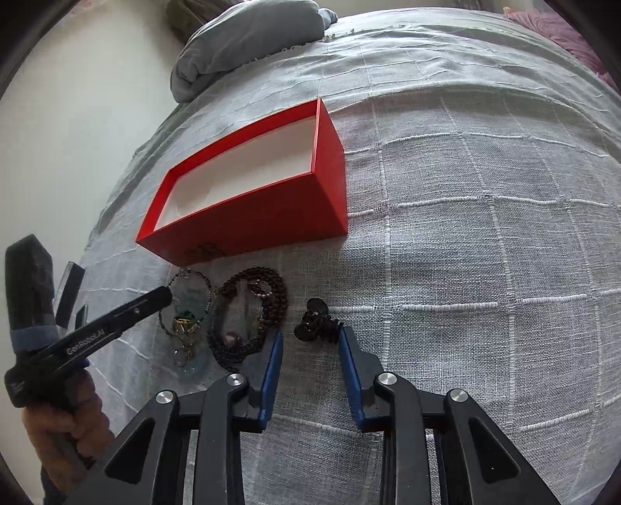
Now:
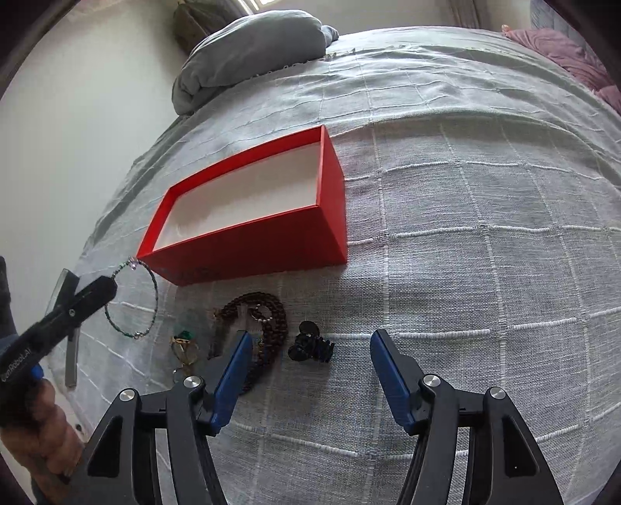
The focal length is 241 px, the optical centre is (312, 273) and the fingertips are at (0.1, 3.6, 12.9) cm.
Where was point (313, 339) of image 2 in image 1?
[321, 317]
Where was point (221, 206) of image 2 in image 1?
[219, 185]
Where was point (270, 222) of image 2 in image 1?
[266, 193]
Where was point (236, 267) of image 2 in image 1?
[235, 243]
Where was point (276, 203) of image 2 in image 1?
[273, 175]
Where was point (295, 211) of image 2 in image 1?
[290, 180]
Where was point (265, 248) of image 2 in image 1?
[262, 220]
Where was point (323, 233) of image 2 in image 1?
[320, 203]
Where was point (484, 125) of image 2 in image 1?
[486, 99]
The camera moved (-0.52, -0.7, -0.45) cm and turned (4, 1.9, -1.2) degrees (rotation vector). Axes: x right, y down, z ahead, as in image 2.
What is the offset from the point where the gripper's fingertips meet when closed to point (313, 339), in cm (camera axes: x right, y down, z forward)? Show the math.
In image 1: (321, 317)
Lens distortion: too large to triangulate
Depth by eye ~ 13.3 cm
Right of the camera = (x - centre x) * depth / focal length = (313 - 312) * 13.3 / 241 = 0.1 cm
Down from the camera = (y - centre y) * depth / focal length = (339 - 273) * 13.3 / 241 = 3.6 cm
Offset = (right, down, depth) - fingertips = (0.1, 3.6, 13.3) - (0.1, 3.6, 12.9) = (0.0, 0.0, 0.4) cm
Between the fingers? yes
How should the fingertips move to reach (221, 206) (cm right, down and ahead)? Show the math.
In image 1: (219, 185)
Lens distortion: too large to triangulate
Depth by eye ~ 18.4 cm
Right of the camera ~ -7.6 cm
Down from the camera ~ -5.5 cm
Offset = (right, down, depth) - fingertips = (-7.6, -5.5, 18.4) - (0.1, 3.6, 12.9) = (-7.7, -9.1, 5.5) cm
Between the fingers? no
